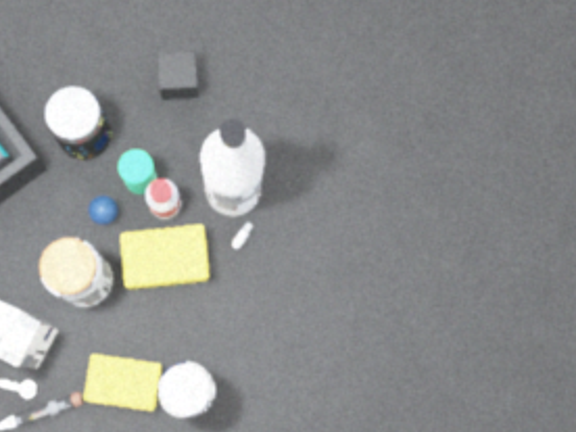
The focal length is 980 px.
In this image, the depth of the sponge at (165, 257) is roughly 130 cm.
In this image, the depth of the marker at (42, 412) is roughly 128 cm.
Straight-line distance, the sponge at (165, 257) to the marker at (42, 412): 26 cm.
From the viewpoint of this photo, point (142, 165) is 128 cm away.
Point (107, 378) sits 128 cm from the camera.
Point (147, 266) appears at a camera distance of 130 cm.
